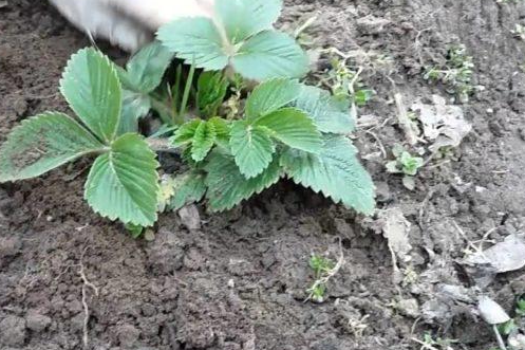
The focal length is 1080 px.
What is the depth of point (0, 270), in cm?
57.7
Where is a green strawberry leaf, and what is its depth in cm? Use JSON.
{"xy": [42, 146], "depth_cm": 58.4}
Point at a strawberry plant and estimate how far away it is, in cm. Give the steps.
Pixel: (198, 117)
Opposite edges: (6, 140), (347, 100)
Span in the image = √((347 − 6)² + (140 − 100)²) = 343 px
Real span ≈ 18.4 cm
Depth = focal length × real span ÷ span in the image = 1080 × 18.4 ÷ 343 = 57.9 cm
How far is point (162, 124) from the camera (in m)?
0.627
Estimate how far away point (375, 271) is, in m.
0.584
